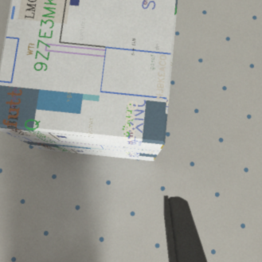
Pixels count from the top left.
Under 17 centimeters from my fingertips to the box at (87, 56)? Yes.
